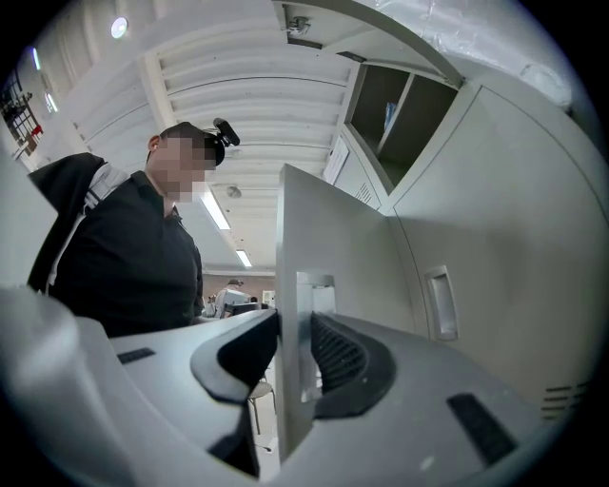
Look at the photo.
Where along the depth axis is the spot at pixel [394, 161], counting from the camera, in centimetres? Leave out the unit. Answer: 37.1
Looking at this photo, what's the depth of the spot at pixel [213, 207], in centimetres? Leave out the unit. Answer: 183.5
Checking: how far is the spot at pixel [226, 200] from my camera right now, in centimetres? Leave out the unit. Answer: 225.6
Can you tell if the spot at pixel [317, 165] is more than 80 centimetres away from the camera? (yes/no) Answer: Yes.
